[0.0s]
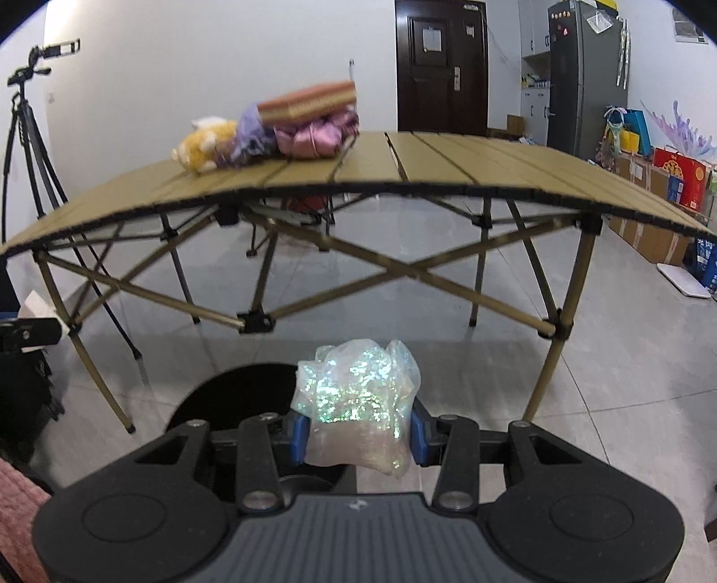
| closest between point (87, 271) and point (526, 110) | Point (87, 271). |
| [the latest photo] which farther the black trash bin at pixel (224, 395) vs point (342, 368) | The black trash bin at pixel (224, 395). |
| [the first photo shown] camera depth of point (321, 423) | 11 cm. |
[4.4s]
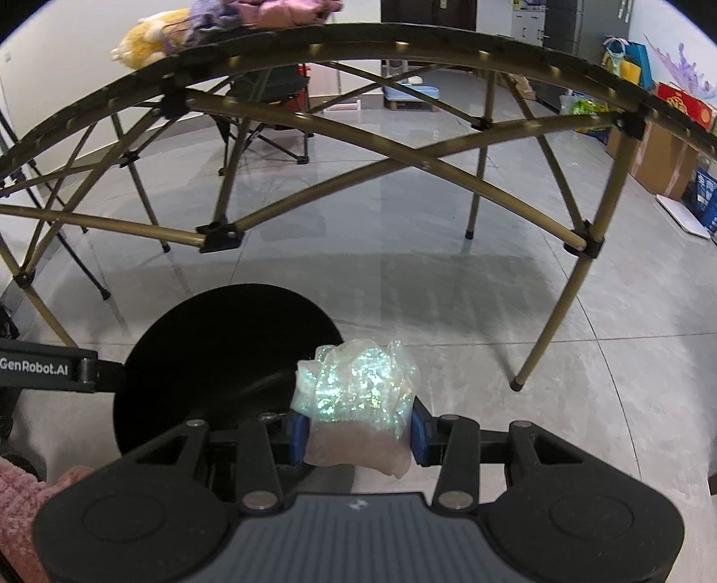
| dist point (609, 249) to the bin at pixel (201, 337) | 107 cm. |
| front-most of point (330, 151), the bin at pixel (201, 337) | The bin at pixel (201, 337). |
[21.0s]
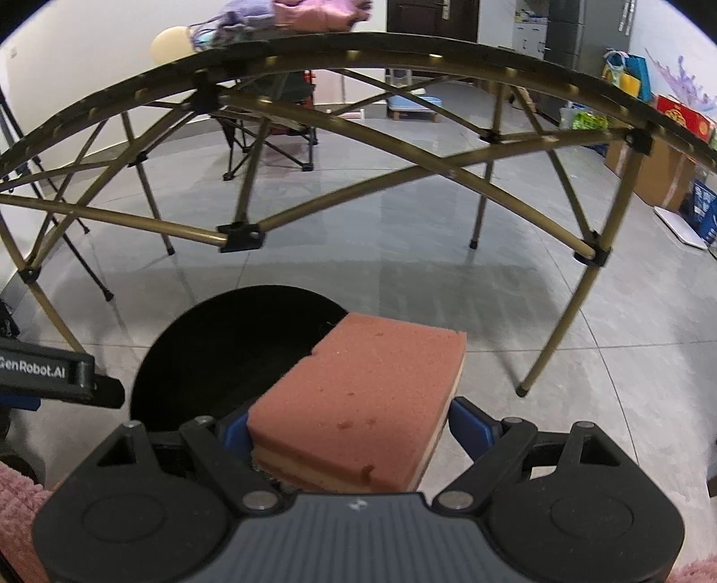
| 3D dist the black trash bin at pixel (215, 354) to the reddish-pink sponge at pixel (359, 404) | 28 cm. |
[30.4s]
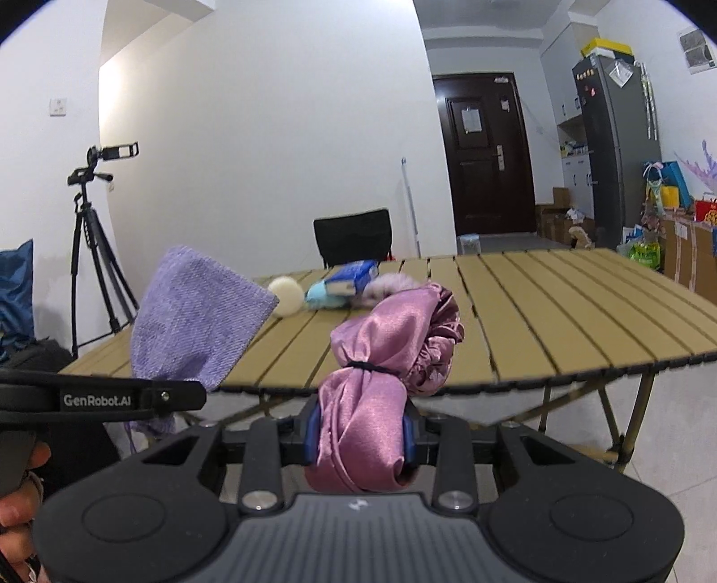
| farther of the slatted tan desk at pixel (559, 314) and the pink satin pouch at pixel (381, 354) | The slatted tan desk. |
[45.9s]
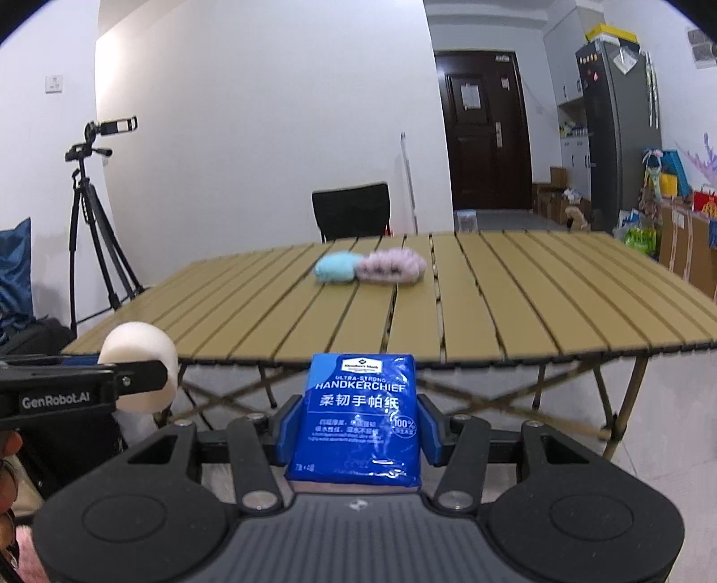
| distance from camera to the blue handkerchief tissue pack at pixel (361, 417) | 13 cm. |
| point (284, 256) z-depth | 79 cm. |
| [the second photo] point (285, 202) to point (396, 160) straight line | 11 cm. |
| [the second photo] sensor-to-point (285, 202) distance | 29 cm. |
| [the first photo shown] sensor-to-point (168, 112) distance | 156 cm. |
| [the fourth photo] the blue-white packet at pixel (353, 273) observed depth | 47 cm. |
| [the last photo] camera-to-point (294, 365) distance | 34 cm. |
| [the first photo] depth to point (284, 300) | 104 cm. |
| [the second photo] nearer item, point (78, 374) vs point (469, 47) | Point (78, 374). |
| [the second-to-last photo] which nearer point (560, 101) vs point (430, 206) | Point (430, 206). |
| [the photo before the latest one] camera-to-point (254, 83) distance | 169 cm. |
